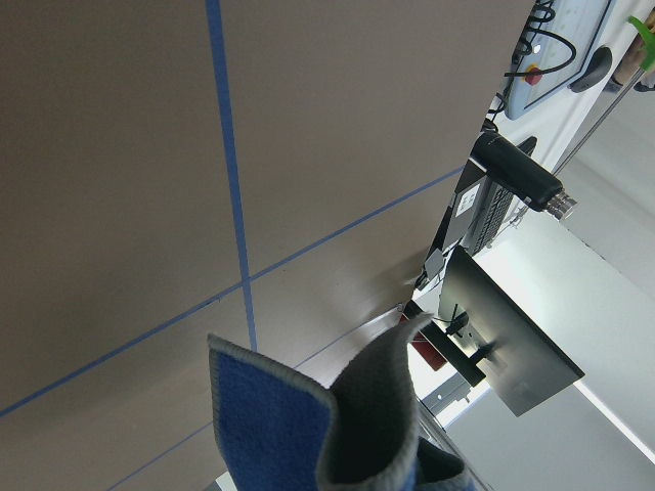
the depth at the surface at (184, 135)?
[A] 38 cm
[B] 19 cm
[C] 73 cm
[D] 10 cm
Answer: [A] 38 cm
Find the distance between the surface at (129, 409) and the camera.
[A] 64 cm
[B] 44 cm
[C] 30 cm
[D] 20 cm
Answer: [A] 64 cm
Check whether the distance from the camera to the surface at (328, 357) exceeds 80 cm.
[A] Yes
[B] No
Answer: [A] Yes
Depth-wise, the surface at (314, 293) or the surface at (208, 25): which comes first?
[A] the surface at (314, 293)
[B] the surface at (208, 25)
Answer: [B] the surface at (208, 25)
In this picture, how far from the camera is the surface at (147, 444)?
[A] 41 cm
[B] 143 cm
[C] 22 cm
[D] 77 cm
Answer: [D] 77 cm
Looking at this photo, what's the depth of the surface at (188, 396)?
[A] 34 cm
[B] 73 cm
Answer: [B] 73 cm
